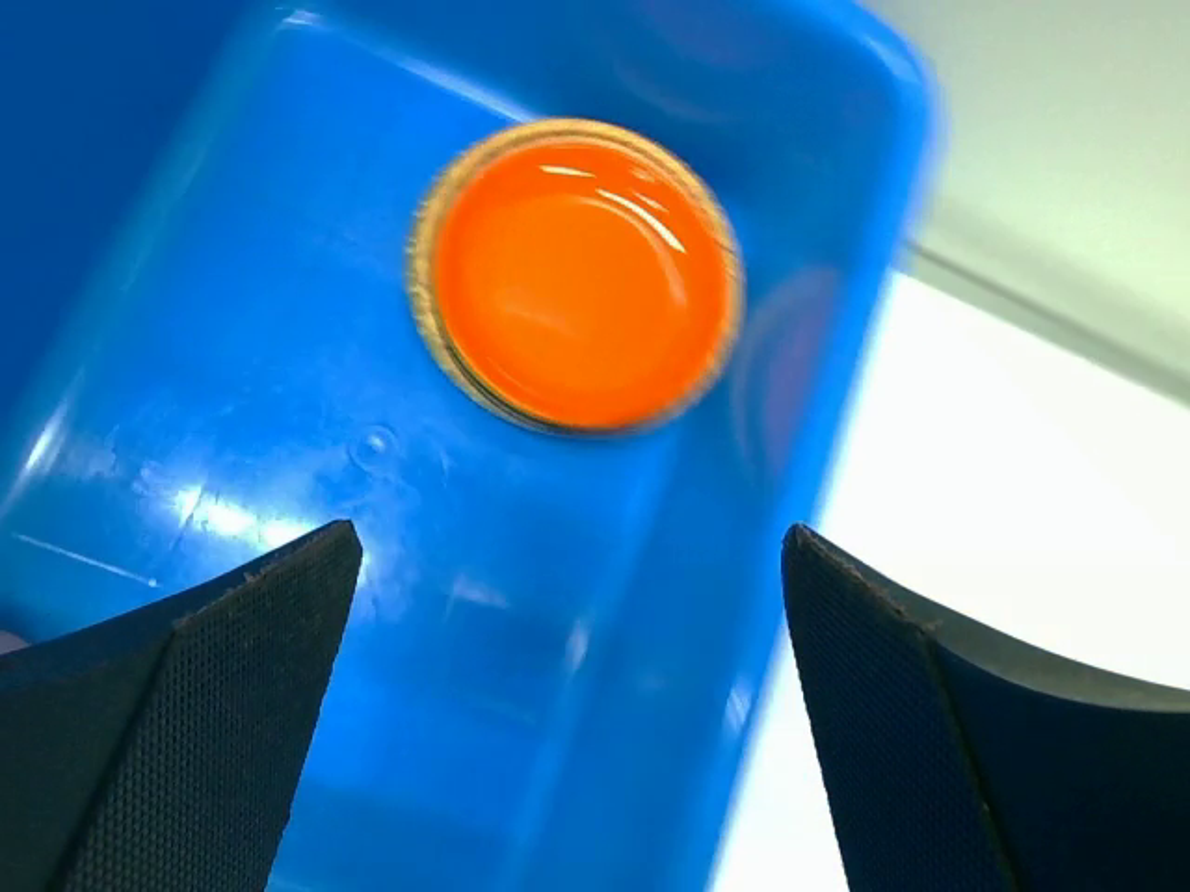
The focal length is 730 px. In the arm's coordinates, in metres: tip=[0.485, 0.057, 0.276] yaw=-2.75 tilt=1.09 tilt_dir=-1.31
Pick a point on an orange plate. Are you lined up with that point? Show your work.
Orange plate: pixel (577, 277)
Spot straight below the gripper: (464, 571)
Offset right in the picture ≈ 0.050 m
Offset up in the picture ≈ 0.157 m
Picture right, in the arm's axes = (cos(yaw), sin(yaw)) = (cos(-2.75), sin(-2.75)) = (-0.924, -0.382)
Picture up, in the arm's axes = (-sin(yaw), cos(yaw)) = (0.382, -0.924)
Move = offset right × picture right + offset up × picture up = 0.050 × (-0.924, -0.382) + 0.157 × (0.382, -0.924) = (0.014, -0.164) m
New position = tip + move = (0.485, 0.057) + (0.014, -0.164) = (0.499, -0.107) m
Distance to move = √(0.014² + (-0.164)²) = 0.165 m
Lined up (within 0.02 m)? 0.165 ≥ 0.02, so no
